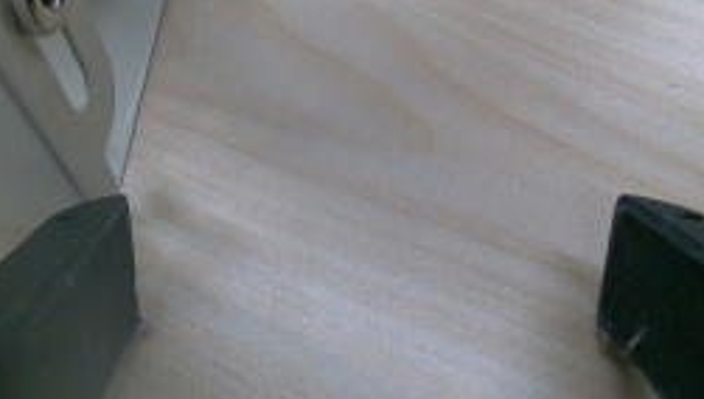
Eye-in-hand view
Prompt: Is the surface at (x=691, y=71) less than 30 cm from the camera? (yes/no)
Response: Yes

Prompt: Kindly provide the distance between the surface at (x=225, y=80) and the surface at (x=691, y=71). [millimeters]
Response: The distance is about 98 mm.

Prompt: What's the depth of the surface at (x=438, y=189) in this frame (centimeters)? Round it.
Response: Around 12 cm.

